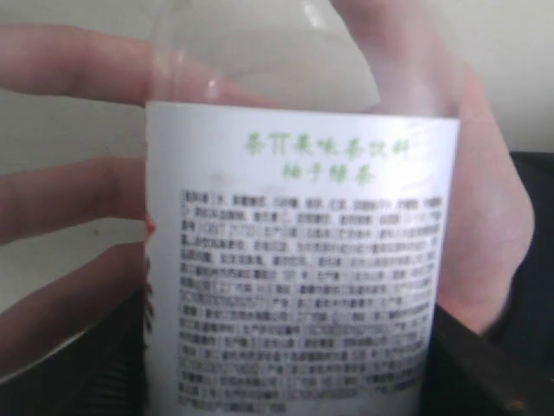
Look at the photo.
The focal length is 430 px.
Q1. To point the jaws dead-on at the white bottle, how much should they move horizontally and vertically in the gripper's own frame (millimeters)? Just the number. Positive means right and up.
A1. (+2, +61)

